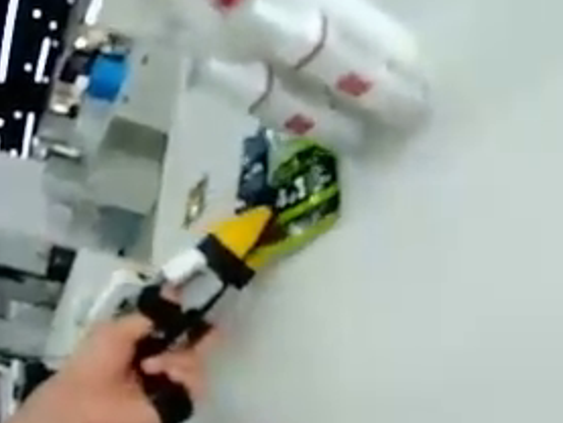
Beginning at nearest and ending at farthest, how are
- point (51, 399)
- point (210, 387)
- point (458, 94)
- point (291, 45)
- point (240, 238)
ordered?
point (291, 45)
point (458, 94)
point (51, 399)
point (240, 238)
point (210, 387)

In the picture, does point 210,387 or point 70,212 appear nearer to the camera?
point 210,387

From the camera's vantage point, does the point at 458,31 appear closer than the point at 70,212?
Yes

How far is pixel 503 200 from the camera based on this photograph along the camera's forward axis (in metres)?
0.18

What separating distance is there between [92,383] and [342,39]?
0.27 meters

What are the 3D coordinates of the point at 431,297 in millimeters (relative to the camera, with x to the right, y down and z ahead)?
(75, 40, 198)

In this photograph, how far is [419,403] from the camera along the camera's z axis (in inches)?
7.12

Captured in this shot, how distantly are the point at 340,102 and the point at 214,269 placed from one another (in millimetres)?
151

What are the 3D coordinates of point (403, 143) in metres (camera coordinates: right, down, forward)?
(0.074, -0.043, 0.250)

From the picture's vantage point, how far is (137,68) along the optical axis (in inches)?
103.58

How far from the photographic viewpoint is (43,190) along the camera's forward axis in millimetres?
3921

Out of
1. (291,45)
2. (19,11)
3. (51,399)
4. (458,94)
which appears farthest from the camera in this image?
(19,11)

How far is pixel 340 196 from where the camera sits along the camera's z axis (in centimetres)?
29.0

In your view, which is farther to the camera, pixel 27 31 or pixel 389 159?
pixel 27 31

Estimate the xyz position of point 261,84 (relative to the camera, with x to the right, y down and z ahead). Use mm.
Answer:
(-10, -70, 228)

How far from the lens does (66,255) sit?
4.22 meters

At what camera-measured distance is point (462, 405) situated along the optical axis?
0.528ft

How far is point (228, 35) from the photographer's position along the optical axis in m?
0.22

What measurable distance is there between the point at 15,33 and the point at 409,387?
20.751ft

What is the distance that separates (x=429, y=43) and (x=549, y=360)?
19.9 cm

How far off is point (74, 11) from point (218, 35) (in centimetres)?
629.9

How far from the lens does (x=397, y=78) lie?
0.729ft

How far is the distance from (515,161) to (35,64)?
20.697 ft
